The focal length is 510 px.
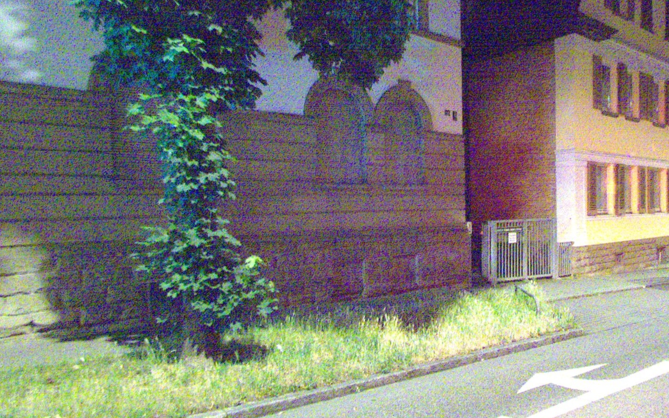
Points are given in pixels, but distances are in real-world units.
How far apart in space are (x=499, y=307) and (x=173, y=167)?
528cm

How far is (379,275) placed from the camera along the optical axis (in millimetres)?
9731

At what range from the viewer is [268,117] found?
336 inches

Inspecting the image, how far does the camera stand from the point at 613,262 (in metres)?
15.1

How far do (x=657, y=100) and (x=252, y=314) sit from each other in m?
17.2

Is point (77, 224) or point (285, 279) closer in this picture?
point (77, 224)

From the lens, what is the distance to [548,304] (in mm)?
8426

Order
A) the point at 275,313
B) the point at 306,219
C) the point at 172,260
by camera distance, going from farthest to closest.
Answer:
the point at 306,219
the point at 275,313
the point at 172,260

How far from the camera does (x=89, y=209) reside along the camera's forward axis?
7081 millimetres

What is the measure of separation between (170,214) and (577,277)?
1180 cm

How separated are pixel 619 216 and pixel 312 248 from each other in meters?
11.4

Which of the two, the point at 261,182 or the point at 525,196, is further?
the point at 525,196

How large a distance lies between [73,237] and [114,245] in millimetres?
490

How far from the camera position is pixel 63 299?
6823mm

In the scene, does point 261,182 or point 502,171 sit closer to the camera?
point 261,182

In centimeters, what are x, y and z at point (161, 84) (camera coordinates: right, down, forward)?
(-153, -107, 483)

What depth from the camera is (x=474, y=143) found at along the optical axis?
17.1m

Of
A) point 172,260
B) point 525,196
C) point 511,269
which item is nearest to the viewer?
point 172,260

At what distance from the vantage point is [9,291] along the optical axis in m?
6.48

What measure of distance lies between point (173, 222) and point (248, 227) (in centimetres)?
338

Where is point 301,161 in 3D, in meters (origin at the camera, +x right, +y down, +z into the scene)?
(-0.54, -0.77, 8.88)

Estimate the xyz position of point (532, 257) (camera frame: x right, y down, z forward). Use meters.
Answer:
(5.96, 1.41, 14.93)

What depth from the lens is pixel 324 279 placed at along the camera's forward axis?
29.5 feet
